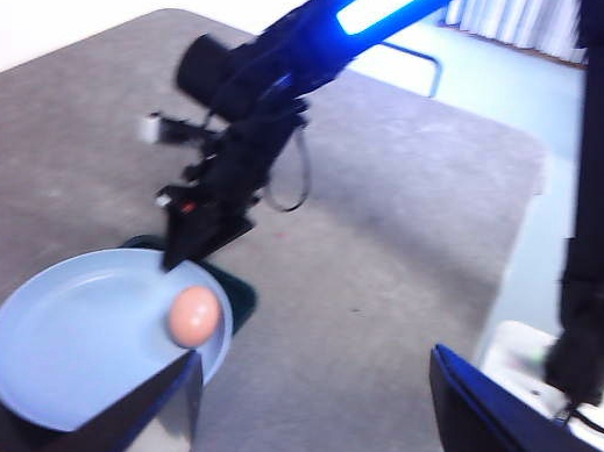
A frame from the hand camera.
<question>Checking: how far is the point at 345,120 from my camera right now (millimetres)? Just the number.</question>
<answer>887</answer>
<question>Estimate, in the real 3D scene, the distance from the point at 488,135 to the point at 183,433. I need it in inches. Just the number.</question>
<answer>35.3</answer>
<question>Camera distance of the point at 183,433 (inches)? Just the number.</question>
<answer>4.3</answer>
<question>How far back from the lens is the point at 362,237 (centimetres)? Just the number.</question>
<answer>66.6</answer>
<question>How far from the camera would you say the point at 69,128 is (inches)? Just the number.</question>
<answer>30.3</answer>
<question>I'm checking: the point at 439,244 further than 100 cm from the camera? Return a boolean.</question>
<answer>false</answer>
